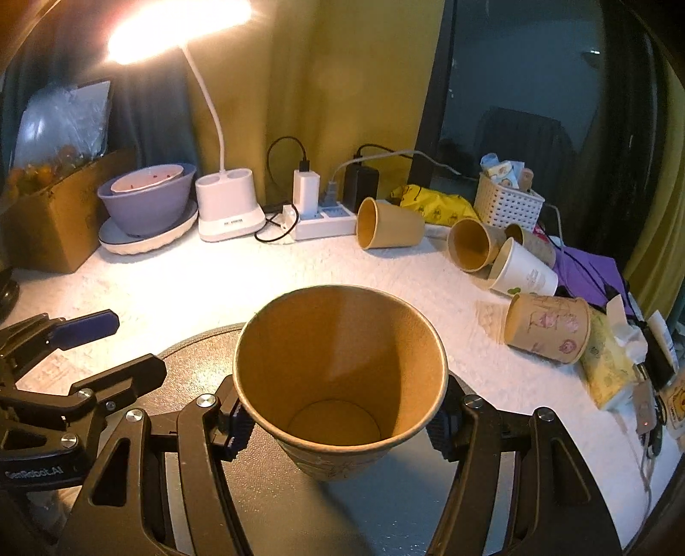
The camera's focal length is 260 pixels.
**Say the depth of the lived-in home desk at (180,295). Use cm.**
24.4 centimetres.

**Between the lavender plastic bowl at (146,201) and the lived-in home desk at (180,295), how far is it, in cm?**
14.5 centimetres.

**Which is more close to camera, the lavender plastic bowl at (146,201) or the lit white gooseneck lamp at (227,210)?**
The lavender plastic bowl.

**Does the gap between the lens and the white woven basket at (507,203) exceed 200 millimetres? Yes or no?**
Yes.

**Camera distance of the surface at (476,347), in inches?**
8.9 inches.

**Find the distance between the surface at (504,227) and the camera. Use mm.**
355 millimetres.

